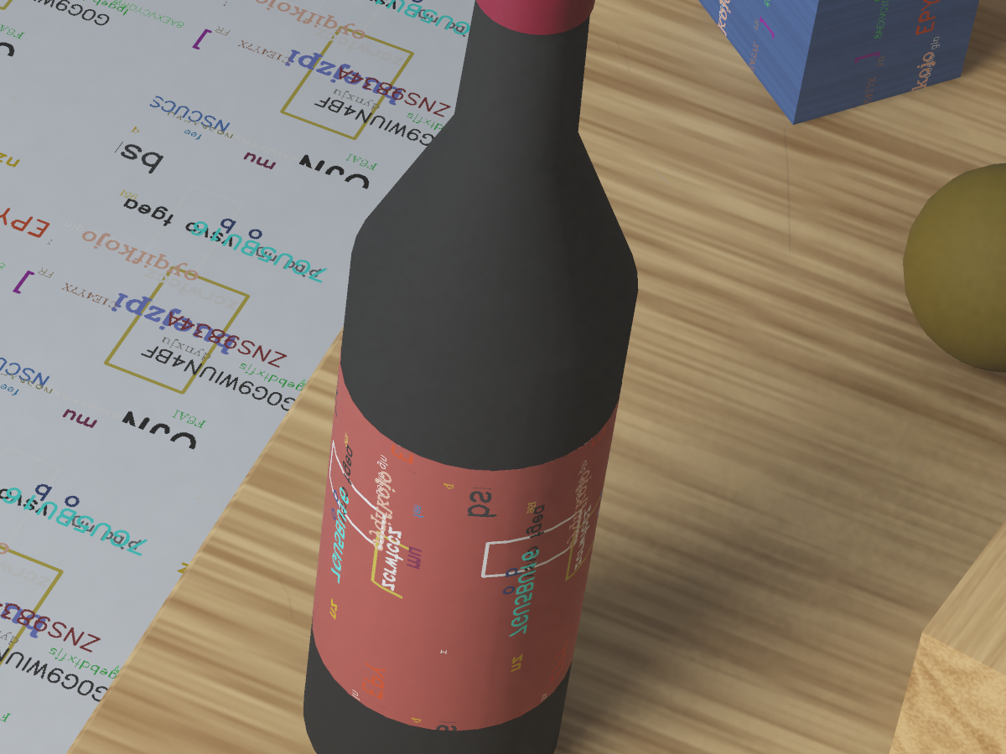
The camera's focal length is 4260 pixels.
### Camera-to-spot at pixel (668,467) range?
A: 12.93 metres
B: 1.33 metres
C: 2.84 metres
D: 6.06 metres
B

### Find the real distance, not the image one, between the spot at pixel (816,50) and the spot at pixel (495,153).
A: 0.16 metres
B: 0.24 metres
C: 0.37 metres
C

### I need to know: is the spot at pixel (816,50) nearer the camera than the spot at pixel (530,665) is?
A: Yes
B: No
B

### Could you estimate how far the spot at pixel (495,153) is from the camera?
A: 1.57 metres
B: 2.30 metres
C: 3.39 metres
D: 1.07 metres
D

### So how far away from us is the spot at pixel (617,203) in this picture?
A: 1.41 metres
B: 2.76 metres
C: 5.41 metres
A

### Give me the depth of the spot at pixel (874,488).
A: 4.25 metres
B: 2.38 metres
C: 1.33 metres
C

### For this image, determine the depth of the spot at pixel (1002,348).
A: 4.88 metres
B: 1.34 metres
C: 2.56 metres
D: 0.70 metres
B

